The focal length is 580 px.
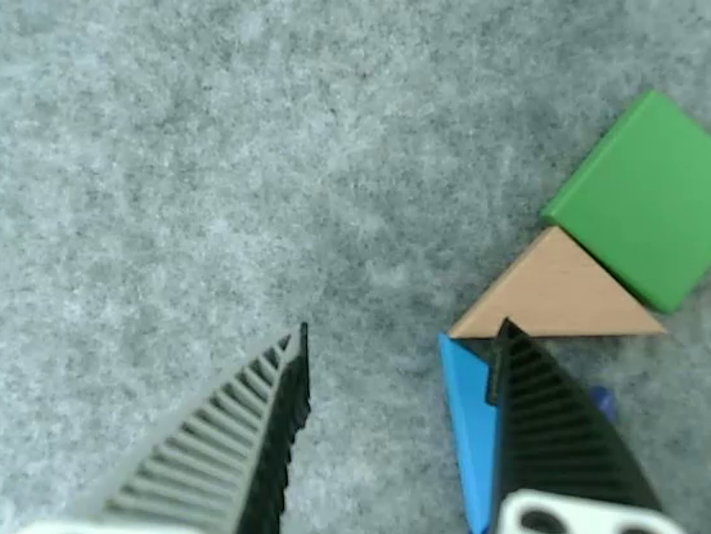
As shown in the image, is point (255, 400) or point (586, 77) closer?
point (255, 400)

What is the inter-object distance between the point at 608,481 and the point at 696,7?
111 millimetres

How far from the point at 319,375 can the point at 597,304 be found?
0.216 feet

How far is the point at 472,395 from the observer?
132mm

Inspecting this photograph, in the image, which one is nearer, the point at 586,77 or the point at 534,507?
the point at 534,507

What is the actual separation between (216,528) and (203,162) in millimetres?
86

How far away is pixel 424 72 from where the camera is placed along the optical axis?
13.3 cm

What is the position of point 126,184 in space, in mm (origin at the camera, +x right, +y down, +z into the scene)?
(-53, -19, 136)

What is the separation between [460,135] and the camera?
134mm

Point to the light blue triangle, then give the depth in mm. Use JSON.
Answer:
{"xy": [467, 430], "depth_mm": 132}

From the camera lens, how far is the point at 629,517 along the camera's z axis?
7.2 cm

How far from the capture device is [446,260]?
0.137 meters

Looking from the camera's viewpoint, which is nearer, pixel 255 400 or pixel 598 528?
pixel 598 528

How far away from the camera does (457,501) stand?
0.142 meters

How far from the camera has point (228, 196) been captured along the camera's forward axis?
0.447ft

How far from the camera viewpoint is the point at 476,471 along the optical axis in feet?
0.434

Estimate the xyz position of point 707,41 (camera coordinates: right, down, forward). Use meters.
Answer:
(0.081, -0.052, 0.131)

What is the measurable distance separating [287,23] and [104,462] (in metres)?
0.113
